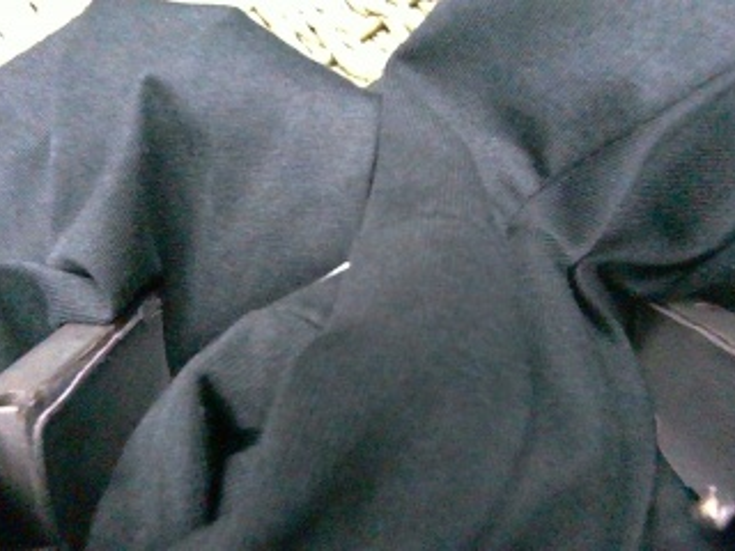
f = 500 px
Which is nearest the camera out of point 331,451 and point 306,221?
point 331,451
Which is nearest the camera out of point 214,63 and point 60,361?
point 60,361
Which is nearest the camera out of point 235,308 and point 35,471?
point 35,471
i need the depth for point 506,118
(Unit: m)
0.095 m
How far is point 60,361 from point 306,221? (Unit: m)
0.046 m
What's the as-the-crow-flies distance from point 214,63 to point 331,451? (Unit: m)
0.076 m
